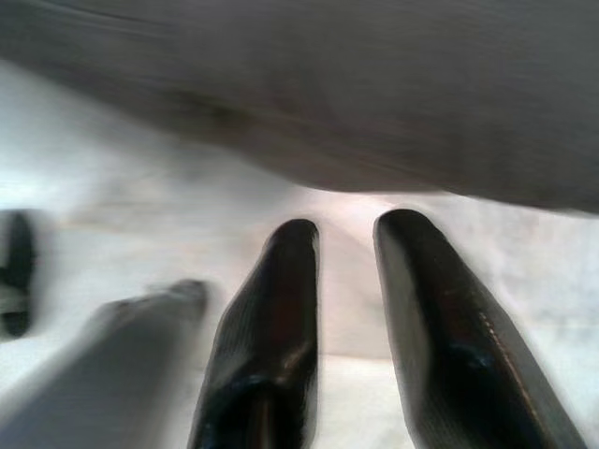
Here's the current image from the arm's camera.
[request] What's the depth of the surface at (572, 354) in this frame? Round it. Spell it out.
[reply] Eighty centimetres.
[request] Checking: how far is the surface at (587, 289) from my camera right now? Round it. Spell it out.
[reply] Seventy-nine centimetres.
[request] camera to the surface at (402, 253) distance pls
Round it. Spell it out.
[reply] Eight centimetres.
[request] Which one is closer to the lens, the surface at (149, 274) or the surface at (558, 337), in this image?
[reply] The surface at (149, 274).
